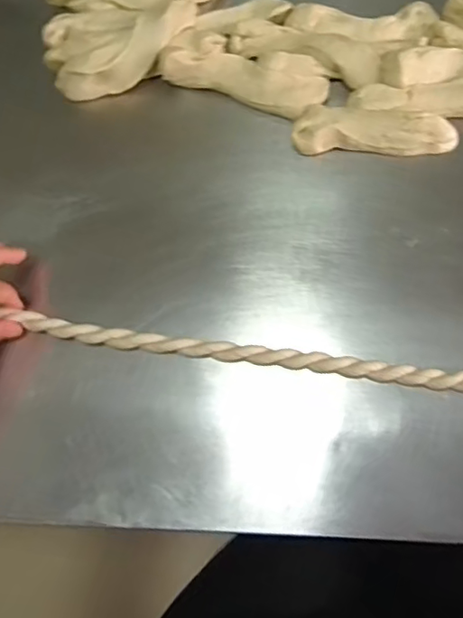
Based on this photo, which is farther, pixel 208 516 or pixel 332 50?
pixel 332 50

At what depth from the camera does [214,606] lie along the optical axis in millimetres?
570

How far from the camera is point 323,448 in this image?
0.403 metres

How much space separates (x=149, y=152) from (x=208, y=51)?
11.3 cm

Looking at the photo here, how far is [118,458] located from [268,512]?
0.114 meters

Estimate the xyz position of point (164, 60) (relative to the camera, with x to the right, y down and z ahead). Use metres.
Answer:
(-0.058, -0.232, 0.500)

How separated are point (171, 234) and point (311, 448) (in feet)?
0.770

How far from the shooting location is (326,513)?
1.292 ft

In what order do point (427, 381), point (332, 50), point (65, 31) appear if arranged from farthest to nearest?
point (65, 31) → point (332, 50) → point (427, 381)

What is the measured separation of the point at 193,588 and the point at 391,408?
33.6cm

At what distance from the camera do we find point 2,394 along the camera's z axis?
1.505 ft

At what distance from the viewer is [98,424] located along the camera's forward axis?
1.423 feet

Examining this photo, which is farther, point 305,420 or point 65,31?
point 65,31

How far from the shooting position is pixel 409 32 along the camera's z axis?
48.8 cm

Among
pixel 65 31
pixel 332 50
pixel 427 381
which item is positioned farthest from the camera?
pixel 65 31

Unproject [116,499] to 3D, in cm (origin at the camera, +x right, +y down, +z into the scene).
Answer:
(-7.3, 12.9, 41.9)

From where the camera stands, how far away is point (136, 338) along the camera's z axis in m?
0.431

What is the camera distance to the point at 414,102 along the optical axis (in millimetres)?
454

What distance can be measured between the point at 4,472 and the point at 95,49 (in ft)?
1.197

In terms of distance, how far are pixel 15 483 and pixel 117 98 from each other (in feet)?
1.098

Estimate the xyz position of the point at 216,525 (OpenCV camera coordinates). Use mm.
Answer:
(-5, 147, 407)

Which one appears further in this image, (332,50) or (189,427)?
(332,50)

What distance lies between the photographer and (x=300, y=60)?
47.9 cm
